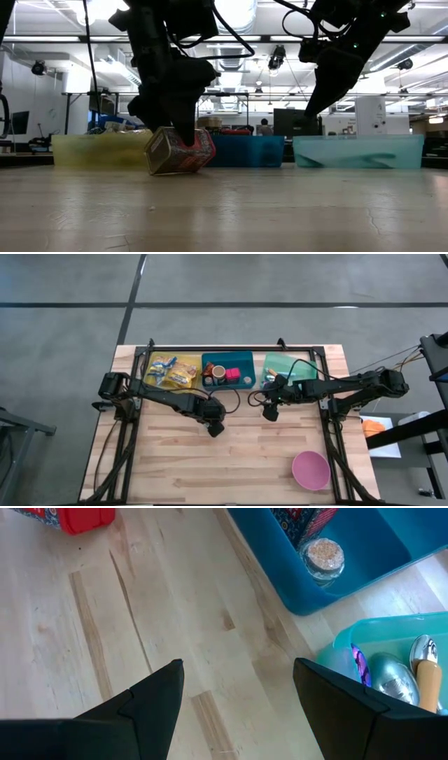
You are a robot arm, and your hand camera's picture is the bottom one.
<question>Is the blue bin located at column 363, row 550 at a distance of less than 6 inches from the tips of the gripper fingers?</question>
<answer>no</answer>
